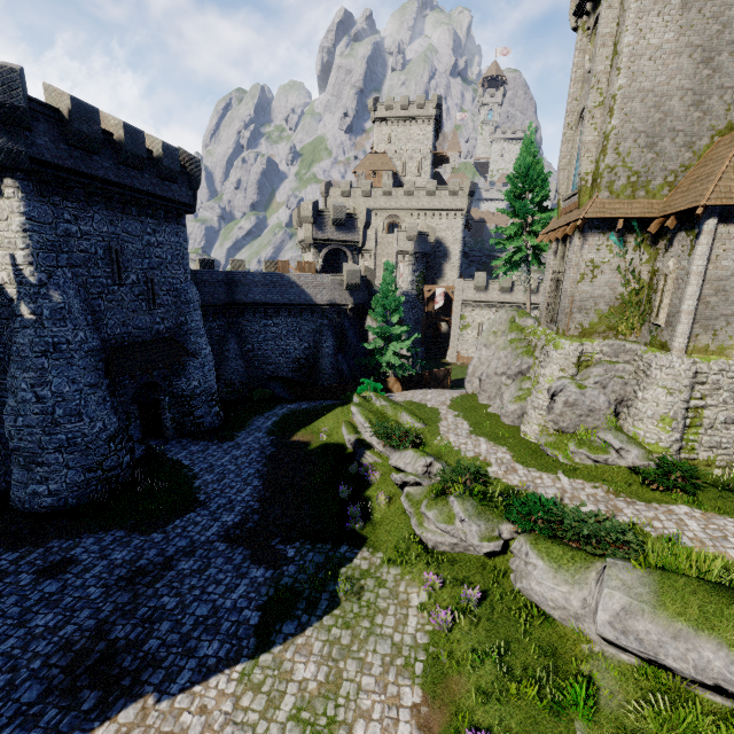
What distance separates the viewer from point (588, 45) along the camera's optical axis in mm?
18797

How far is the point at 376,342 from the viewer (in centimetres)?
3014

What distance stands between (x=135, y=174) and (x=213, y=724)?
22.2m

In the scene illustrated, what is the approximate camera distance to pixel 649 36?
15.2 m

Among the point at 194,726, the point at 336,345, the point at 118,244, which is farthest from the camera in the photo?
the point at 336,345

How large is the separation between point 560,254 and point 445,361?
94.6 feet

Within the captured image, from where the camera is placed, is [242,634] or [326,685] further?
[242,634]

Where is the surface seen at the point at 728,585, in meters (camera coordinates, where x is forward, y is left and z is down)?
(9.24, -9.11, 5.50)

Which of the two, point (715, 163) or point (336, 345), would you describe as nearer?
point (715, 163)

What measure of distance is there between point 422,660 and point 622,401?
13695mm

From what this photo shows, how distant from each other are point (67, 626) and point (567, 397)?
20.0 meters

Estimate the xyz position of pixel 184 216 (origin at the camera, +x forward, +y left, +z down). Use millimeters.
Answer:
(22984, 11456, -9445)

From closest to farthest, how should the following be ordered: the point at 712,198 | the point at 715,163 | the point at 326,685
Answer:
the point at 326,685 < the point at 712,198 < the point at 715,163

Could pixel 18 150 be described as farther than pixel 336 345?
No

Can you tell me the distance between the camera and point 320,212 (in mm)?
34875

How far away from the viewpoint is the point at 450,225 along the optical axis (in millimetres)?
51281

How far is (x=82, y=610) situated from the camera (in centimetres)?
1130

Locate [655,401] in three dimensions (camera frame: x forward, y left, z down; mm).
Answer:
(14789, -11623, 1410)

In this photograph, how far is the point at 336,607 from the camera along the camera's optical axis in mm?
11352

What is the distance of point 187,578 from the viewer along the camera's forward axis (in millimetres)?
12477

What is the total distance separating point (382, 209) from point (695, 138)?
40300mm

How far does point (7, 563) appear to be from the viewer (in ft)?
43.0

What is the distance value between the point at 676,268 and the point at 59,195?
1023 inches
